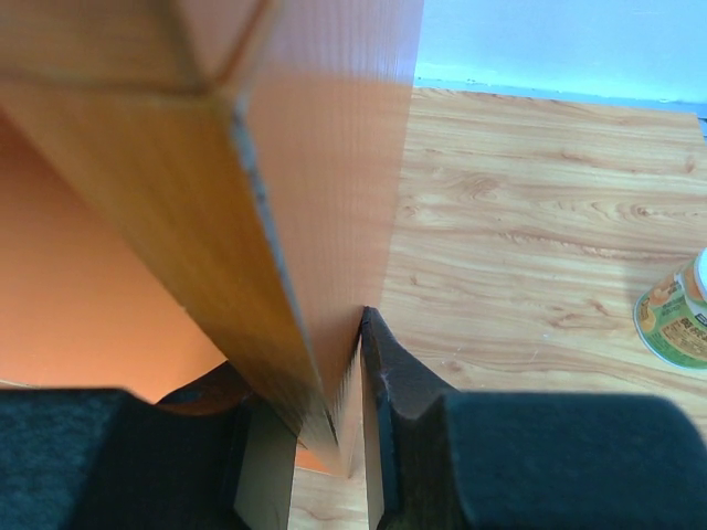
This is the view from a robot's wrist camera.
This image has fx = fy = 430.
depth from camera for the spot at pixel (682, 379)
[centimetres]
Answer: 33.9 centimetres.
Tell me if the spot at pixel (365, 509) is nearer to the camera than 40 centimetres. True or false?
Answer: True.
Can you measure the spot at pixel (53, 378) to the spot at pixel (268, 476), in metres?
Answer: 0.115 metres.
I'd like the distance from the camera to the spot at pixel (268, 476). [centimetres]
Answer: 8.8 centimetres.
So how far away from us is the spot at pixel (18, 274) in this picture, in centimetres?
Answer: 17.9 centimetres.
